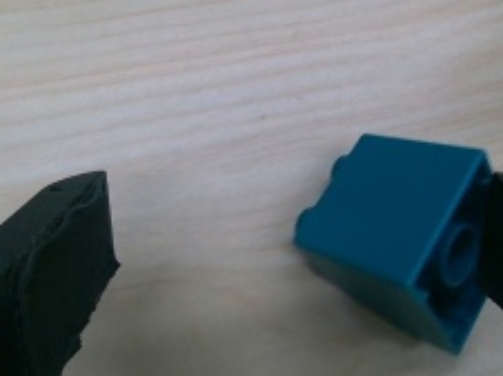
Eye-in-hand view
Operator: The blue toy brick at (395, 232): how wide?
Robot: Somewhere near 3.1 cm.
Operator: depth from camera for the blue toy brick at (395, 232)
Robot: The depth is 9.5 cm.
